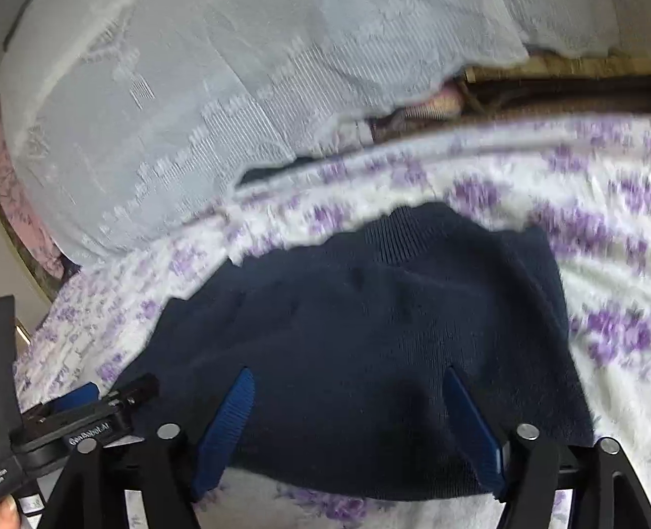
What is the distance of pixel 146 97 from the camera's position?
53.6cm

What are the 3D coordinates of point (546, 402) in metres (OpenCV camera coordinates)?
(0.092, 0.057, 0.095)

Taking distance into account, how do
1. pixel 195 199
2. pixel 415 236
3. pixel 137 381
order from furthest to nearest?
pixel 195 199 → pixel 415 236 → pixel 137 381

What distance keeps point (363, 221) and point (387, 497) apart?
0.810 ft

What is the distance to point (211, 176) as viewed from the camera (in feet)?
2.072

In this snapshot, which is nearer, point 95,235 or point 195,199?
point 195,199

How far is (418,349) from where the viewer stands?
0.499 feet

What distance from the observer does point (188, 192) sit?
657 millimetres

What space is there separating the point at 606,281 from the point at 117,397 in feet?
1.042

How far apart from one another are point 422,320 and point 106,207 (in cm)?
90.2

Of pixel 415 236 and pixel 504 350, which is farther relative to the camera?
pixel 415 236

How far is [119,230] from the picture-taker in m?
0.755

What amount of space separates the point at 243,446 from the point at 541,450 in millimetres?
144

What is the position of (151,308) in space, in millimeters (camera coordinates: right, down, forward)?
(-242, 56, 376)

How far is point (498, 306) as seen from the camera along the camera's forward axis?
0.148 metres

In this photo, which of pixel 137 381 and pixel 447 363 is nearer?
pixel 447 363

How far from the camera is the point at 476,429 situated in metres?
0.071

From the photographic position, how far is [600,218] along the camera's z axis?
0.159 metres

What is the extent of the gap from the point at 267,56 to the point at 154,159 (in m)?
0.358

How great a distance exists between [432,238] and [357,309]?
8.5 centimetres

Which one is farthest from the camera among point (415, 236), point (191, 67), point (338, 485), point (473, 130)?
point (191, 67)

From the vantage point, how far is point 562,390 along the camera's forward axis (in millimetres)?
94

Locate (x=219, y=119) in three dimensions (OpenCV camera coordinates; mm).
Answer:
(-220, -298, 556)
